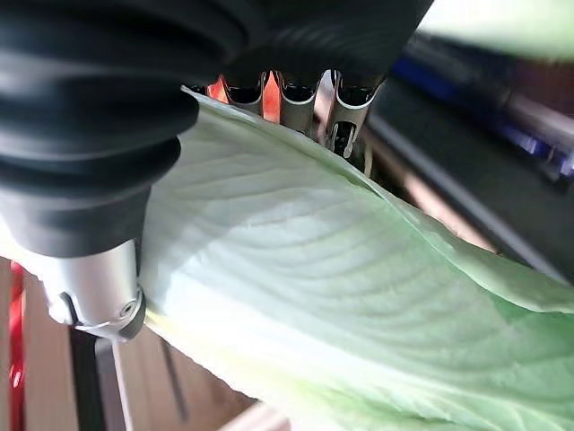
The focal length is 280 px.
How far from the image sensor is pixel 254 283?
0.104m

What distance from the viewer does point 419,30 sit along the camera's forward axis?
0.355 m

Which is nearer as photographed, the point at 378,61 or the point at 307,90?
the point at 378,61

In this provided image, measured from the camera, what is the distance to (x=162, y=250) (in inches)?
4.22

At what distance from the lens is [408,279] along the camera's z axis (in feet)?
0.370

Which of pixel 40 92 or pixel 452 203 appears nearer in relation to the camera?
pixel 40 92

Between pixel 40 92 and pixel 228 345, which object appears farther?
pixel 228 345

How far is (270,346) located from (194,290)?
0.035m

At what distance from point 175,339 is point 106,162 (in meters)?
0.081

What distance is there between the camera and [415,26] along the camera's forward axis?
0.075 meters

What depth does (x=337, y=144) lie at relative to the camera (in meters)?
0.142

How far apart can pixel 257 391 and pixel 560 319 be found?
5.52 inches

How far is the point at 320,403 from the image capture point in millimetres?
108

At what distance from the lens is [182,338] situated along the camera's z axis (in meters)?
0.114

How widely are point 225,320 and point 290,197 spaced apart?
5.3 centimetres

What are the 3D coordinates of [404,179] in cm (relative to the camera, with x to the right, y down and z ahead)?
(12.8, -4.8, 27.4)

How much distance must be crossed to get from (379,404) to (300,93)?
0.437ft

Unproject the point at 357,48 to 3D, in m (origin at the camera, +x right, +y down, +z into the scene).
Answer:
(0.023, -0.048, 0.076)

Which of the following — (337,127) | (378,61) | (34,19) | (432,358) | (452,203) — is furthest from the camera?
(452,203)

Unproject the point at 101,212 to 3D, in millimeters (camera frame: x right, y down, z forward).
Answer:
(-40, -4, 67)

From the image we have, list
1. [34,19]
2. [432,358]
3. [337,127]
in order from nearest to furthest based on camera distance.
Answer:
[34,19] → [432,358] → [337,127]

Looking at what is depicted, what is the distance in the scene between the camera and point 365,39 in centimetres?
7.2

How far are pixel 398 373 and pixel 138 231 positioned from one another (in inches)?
4.08
